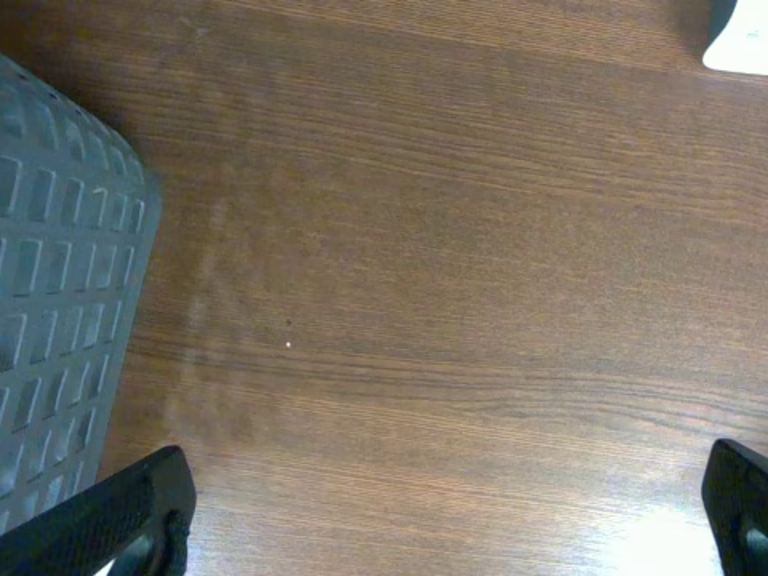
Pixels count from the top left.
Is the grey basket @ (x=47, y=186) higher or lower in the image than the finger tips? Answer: In the image, the grey basket @ (x=47, y=186) appears higher than the finger tips.
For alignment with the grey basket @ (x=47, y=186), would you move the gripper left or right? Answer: Left, I think.
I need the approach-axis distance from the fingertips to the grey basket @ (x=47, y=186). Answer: 17.1 centimeters or so.
